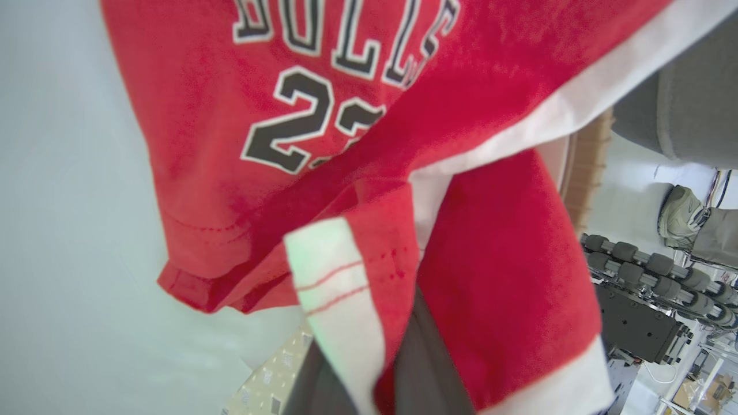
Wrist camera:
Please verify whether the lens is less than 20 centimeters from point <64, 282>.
Yep
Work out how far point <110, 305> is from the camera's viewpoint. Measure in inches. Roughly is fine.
6
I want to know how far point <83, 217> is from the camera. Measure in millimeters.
124
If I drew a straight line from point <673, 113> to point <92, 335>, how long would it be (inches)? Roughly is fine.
17
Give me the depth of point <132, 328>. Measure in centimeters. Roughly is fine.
15
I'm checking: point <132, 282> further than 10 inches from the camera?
Nope
